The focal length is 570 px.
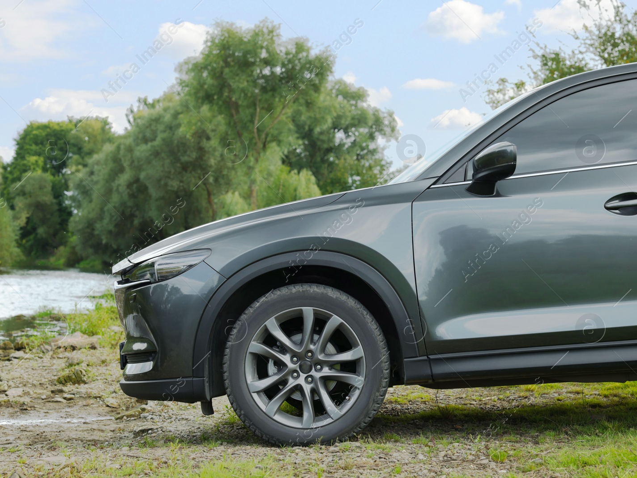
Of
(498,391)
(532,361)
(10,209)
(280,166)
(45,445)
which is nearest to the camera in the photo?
(532,361)

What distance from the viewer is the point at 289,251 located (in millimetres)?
2952

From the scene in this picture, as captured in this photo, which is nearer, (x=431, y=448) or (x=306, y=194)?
(x=431, y=448)

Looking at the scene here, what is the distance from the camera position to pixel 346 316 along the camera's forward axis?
291 centimetres

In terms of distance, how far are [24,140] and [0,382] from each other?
71470mm

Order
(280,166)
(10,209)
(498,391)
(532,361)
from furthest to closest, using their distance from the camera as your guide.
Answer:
(10,209) > (280,166) > (498,391) > (532,361)

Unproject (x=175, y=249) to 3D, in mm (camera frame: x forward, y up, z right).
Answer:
(3042, -57, -761)

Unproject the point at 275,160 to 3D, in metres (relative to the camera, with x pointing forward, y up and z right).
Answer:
(33.77, 4.63, -2.54)

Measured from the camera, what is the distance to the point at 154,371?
2.97 metres

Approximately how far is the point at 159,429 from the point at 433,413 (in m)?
1.81

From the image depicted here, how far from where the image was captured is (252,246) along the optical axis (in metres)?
2.96

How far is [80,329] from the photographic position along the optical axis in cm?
1021

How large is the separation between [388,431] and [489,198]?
148 cm

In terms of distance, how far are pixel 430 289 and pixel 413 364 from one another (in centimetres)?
39

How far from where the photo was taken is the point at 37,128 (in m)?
70.9

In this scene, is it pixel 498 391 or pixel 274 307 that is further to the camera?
pixel 498 391

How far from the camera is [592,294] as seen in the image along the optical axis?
111 inches

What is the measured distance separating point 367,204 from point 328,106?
96.0ft

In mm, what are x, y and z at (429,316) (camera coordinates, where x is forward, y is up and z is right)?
(2866, -391, 560)

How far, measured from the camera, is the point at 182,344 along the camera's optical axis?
9.62 ft

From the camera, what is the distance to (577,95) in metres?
3.08

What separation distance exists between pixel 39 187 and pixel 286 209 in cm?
5548

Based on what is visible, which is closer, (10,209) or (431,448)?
(431,448)
